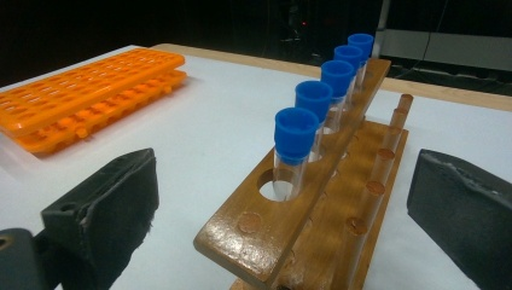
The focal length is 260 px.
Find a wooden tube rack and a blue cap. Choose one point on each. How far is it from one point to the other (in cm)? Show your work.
Wooden tube rack: pixel (272, 239), depth ≈ 10.4 cm
Blue cap: pixel (296, 119), depth ≈ 9.9 cm
Difference in the image plane ≈ 4.8 cm
Depth difference = 10.4 − 9.9 = 0.5 cm
Distance = √(difference in the image plane² + depth difference²) = √(4.8² + 0.5²) = 4.8 cm
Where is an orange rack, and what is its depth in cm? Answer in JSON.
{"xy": [57, 109], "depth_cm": 29.4}
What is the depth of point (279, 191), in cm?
12.0
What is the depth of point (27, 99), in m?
0.319
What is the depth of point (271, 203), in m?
0.118
